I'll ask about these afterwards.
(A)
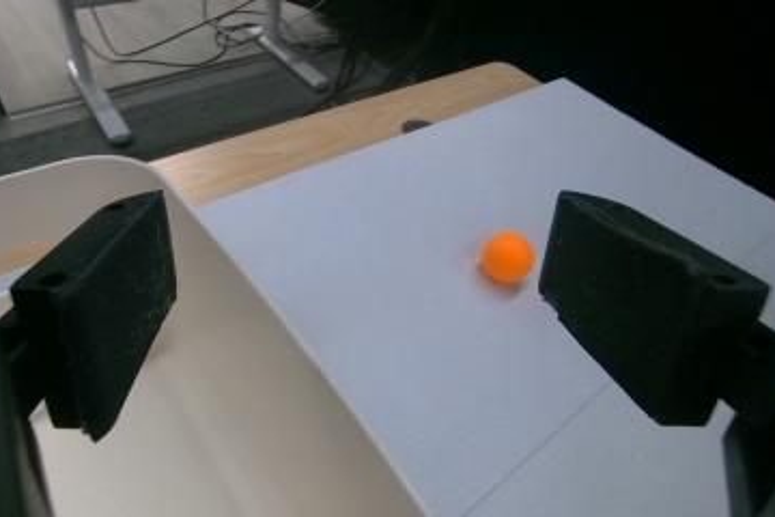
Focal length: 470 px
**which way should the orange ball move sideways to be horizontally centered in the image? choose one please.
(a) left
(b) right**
(a) left

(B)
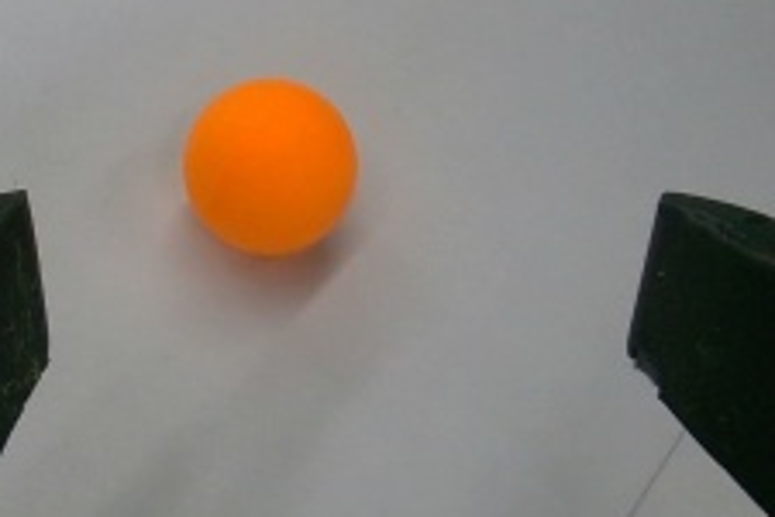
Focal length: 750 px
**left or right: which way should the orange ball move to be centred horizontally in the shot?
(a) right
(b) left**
(a) right

